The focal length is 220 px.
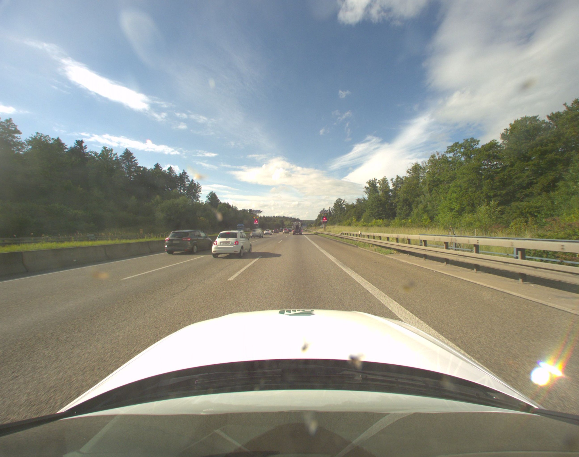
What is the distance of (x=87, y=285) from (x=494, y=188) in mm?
65688

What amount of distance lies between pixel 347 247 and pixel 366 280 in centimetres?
1191

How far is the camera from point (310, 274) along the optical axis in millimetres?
7365

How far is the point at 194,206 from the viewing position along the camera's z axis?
65.4 meters

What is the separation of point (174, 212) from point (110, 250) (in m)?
52.8

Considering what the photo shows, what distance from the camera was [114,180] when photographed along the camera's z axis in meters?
76.4

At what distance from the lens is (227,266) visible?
960 centimetres

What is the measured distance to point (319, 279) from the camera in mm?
6535

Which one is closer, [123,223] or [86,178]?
[123,223]

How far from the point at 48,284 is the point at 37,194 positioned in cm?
8929

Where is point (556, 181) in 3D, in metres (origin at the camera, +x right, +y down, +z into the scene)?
(42.93, -7.35, 35.40)

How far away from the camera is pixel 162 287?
602cm

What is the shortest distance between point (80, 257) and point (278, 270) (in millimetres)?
9978

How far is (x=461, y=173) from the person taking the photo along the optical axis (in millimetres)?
48445

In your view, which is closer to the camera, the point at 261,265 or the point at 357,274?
the point at 357,274

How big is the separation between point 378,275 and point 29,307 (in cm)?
867

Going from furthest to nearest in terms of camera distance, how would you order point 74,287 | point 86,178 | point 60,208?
point 86,178 > point 60,208 > point 74,287

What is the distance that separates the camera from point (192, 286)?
20.1 feet

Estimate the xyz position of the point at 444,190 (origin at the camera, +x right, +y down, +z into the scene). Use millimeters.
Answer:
(40123, -9722, 57578)

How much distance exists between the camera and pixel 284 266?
9061 millimetres

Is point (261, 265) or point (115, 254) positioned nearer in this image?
point (261, 265)

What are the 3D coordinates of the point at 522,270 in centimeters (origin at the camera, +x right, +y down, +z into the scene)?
(526, 97, 498)

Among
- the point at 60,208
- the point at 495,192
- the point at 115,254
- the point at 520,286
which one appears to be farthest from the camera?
the point at 60,208
